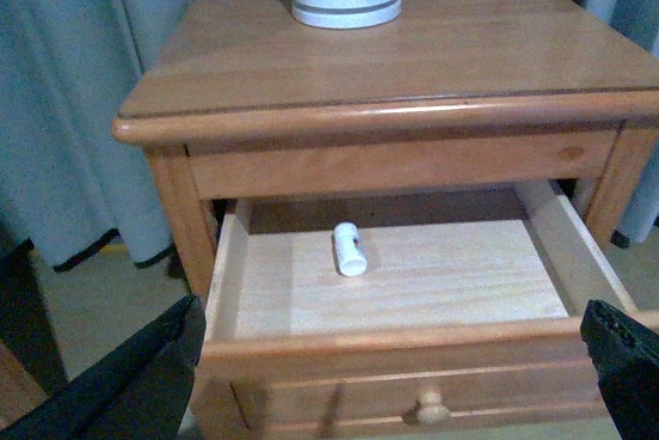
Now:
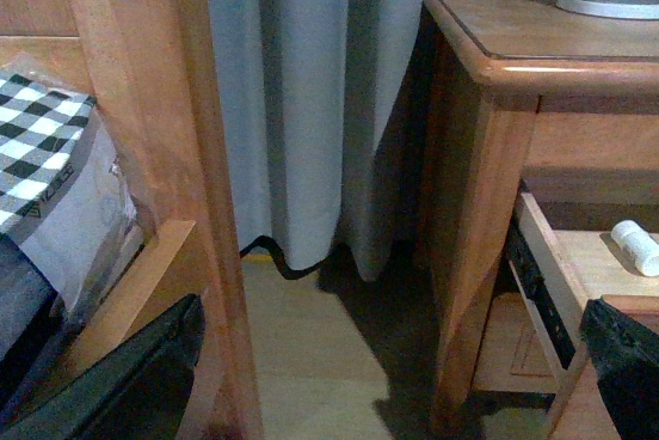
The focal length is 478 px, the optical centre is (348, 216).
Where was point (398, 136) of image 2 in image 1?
hidden
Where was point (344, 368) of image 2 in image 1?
hidden
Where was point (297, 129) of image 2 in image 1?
hidden
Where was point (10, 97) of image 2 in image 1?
out of view
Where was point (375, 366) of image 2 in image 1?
hidden
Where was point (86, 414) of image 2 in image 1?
on the gripper
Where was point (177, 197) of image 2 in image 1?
hidden
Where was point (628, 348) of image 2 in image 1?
on the gripper
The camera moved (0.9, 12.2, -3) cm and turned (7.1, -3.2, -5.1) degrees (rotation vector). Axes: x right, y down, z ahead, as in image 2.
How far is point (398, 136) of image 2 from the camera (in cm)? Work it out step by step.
In image 1: hidden, so can't triangulate
Estimated depth ≈ 75.0 cm
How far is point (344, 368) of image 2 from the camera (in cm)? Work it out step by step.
In image 1: hidden, so can't triangulate
Estimated depth ≈ 73.0 cm
